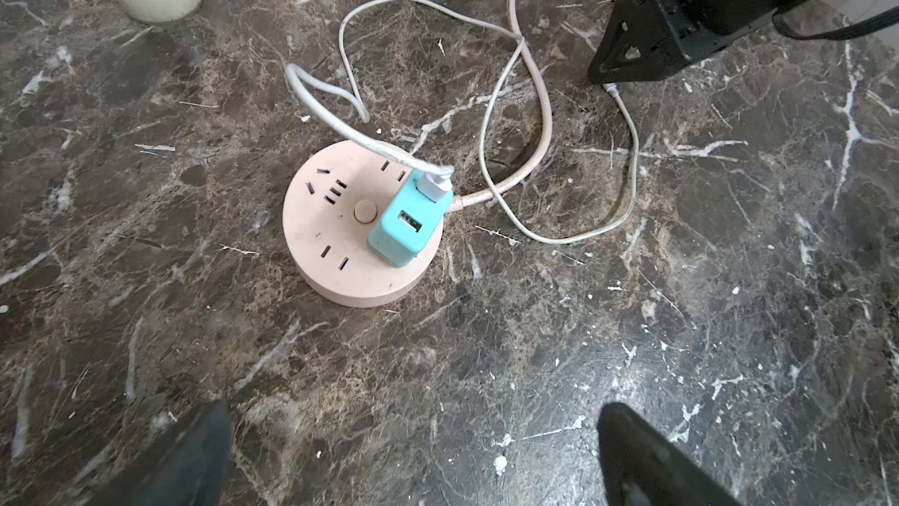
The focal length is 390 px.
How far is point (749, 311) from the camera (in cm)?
28.8
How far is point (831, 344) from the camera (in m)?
0.287
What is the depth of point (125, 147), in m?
0.268
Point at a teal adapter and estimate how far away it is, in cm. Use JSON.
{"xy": [401, 233], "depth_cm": 18.9}
